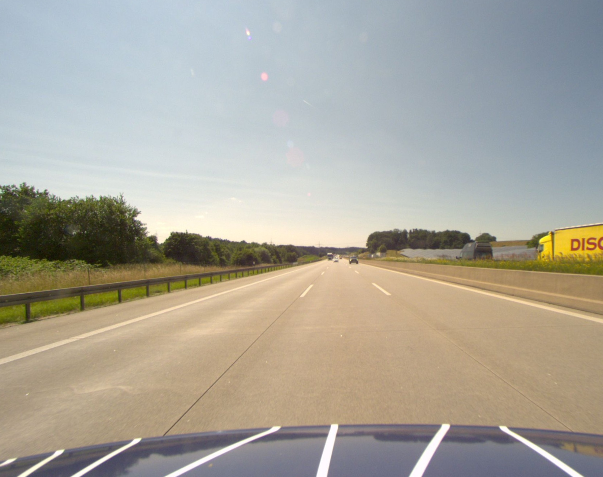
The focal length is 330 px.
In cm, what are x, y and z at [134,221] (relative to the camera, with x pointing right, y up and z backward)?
(-1705, 159, -3648)

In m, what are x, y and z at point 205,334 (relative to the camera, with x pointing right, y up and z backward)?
(-2.11, -2.20, -7.60)

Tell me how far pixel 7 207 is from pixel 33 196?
113 inches

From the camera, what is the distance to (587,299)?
24.5 ft

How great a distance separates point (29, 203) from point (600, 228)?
52379 mm

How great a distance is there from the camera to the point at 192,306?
12.6m

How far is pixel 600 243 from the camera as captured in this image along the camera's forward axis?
22.4 meters

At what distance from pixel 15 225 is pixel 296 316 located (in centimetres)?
3980

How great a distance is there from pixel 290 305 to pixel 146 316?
14.8ft

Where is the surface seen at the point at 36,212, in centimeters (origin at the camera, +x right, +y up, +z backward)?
(-2436, 222, -3376)

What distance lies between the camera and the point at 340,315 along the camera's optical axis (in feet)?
30.1

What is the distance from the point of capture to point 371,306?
10.6m

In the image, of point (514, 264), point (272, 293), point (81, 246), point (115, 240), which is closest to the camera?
point (514, 264)

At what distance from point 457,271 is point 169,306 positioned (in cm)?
1379

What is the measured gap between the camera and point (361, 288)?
54.7 ft

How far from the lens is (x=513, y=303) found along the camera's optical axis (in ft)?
32.2

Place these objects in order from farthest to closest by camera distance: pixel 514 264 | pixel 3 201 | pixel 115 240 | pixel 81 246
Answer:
pixel 3 201 > pixel 115 240 > pixel 81 246 > pixel 514 264

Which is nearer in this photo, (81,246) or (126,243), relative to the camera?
(81,246)

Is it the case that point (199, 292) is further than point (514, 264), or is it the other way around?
point (199, 292)

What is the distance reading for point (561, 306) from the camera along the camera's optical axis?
8.27m

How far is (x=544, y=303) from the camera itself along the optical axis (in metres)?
9.06

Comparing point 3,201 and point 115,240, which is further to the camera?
point 3,201

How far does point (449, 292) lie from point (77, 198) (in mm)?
35845
